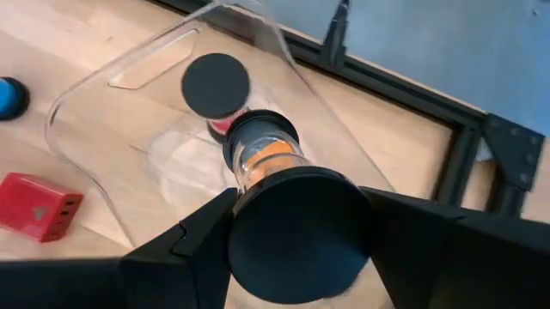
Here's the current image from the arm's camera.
Input: Please work out how wide the dark round cap @ (215, 80) is. No need to be exact.
Output: Close to 5cm.
Input: Depth-wise, which is further back, the dark round cap @ (215, 80) or the red block?
Output: My answer is the red block.
Input: Taking depth into account, what's the distance between the dark round cap @ (215, 80) and the red block @ (39, 202)? No need to be exact.
Output: About 20cm apart.
